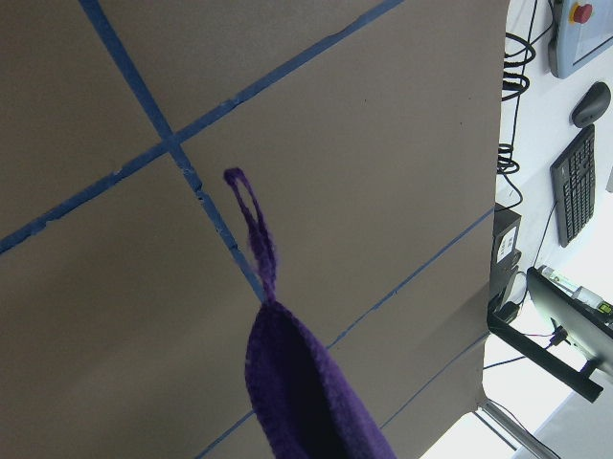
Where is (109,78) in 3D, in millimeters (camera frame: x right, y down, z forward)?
(-129, -101, 291)

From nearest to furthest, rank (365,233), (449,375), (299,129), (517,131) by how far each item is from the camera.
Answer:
(299,129)
(365,233)
(517,131)
(449,375)

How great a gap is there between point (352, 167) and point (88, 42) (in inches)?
10.89

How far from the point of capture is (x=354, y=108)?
43.4 cm

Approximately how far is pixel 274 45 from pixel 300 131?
82 millimetres

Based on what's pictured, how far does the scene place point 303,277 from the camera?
51.8 centimetres

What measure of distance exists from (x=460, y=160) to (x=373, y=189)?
0.157 meters

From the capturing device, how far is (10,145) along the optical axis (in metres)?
0.276

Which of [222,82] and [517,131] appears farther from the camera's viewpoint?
[517,131]

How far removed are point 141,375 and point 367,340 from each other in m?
0.363

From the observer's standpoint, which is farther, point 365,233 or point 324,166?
point 365,233

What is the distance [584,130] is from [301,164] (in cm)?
90.5

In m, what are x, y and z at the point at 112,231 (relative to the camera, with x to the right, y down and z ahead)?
(-0.151, 0.000, 0.346)

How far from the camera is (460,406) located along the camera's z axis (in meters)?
1.224

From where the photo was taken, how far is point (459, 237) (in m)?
0.707

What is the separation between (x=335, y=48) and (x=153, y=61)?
16.0 centimetres

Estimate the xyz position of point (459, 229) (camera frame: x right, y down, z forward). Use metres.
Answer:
(0.236, -0.005, 0.692)

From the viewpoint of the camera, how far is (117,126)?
0.309 m

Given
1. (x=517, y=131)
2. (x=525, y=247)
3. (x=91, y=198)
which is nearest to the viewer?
(x=91, y=198)

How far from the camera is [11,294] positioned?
32.2cm

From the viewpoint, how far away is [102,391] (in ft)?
1.379

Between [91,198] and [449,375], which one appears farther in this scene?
[449,375]

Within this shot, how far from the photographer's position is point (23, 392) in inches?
14.53
